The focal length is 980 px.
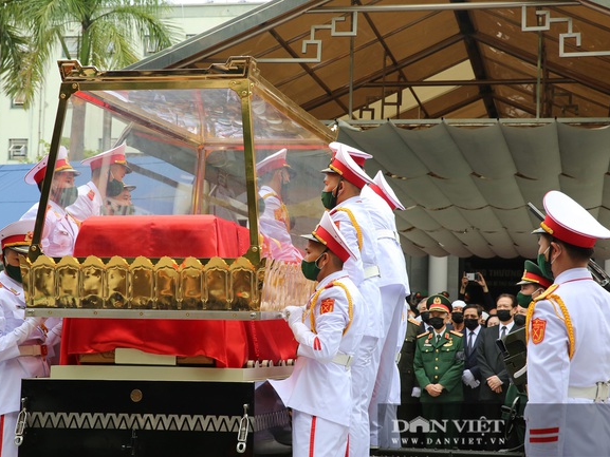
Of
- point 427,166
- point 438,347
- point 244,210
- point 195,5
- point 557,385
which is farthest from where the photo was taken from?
point 195,5

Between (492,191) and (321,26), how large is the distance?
431cm

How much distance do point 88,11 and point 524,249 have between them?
9.30m

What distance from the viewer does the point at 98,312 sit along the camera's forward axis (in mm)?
5235

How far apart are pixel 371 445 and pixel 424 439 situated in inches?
34.3

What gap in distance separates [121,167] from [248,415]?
177 centimetres

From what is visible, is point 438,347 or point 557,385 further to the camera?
point 438,347

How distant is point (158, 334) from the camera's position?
5328 millimetres

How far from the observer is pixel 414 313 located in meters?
14.4

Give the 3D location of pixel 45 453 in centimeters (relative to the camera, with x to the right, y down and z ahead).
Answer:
(-140, 122, 531)

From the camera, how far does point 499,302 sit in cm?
1075

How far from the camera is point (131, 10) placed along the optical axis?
59.3 ft

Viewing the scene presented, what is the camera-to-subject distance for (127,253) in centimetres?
540

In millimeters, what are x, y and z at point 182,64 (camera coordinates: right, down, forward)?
(-1243, -1661, 9964)

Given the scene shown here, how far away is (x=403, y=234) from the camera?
58.0ft

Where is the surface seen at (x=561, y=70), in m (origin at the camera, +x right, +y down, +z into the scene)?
(3.16, -1.95, 12.13)

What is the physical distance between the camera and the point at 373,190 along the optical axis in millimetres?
7451

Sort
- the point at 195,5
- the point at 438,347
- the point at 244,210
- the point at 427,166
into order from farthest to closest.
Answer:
the point at 195,5
the point at 427,166
the point at 438,347
the point at 244,210

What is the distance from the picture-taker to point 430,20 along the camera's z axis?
37.7 ft

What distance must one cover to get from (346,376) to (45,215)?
1920 mm

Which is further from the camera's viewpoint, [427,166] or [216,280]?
[427,166]

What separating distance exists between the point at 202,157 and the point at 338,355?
5.62 feet

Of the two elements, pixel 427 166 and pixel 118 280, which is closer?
pixel 118 280
